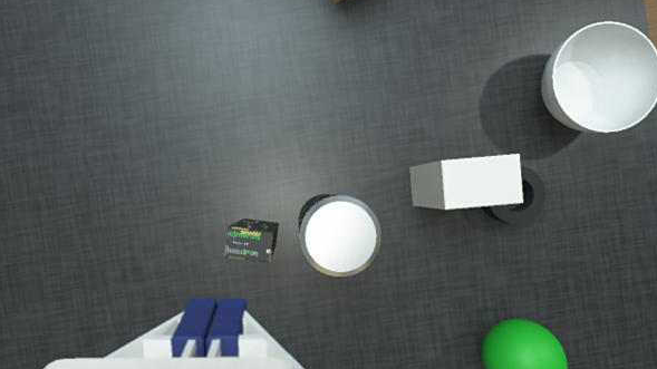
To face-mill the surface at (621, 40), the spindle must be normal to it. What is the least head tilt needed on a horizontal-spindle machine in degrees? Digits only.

15

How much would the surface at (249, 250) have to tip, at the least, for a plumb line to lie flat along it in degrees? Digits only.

90

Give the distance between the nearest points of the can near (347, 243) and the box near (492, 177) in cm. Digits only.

6.0

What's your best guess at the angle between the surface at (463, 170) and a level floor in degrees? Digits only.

0

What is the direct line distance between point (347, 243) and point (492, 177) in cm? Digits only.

13.3

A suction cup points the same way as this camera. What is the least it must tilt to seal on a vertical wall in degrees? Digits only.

85

